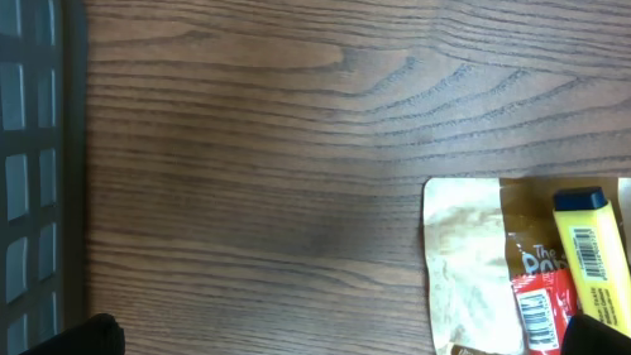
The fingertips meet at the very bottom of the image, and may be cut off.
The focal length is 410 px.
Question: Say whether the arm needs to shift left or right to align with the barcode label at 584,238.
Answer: right

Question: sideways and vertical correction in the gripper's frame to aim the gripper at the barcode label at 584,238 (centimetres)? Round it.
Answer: 13 centimetres to the right, then 4 centimetres down

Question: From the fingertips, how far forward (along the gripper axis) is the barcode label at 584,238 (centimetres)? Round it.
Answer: 10 centimetres

